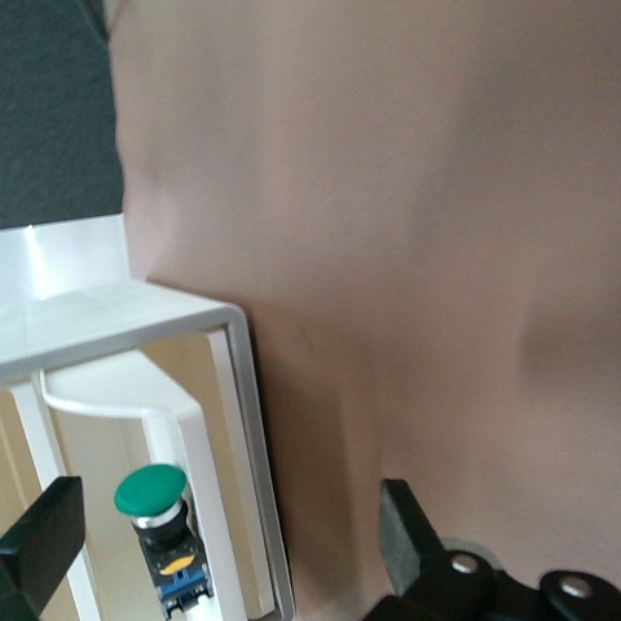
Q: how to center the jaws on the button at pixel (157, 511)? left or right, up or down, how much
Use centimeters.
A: 4.6 to the left and 5.0 down
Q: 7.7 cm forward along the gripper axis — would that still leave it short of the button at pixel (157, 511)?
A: yes
